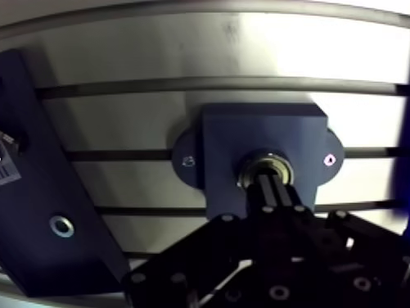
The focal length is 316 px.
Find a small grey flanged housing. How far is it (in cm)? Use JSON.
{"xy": [228, 139], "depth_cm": 18.5}
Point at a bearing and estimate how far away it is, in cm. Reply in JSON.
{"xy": [255, 164], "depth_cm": 18.4}
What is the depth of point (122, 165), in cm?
22.3
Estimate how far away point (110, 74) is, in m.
0.191
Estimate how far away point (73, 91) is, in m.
0.203
